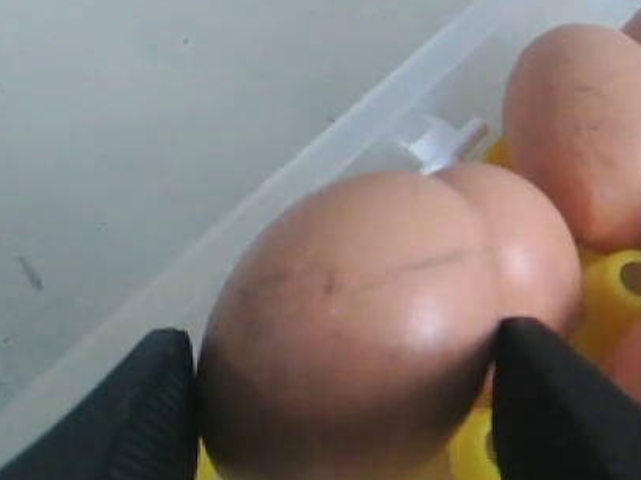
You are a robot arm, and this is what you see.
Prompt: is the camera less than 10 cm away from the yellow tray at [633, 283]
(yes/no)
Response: no

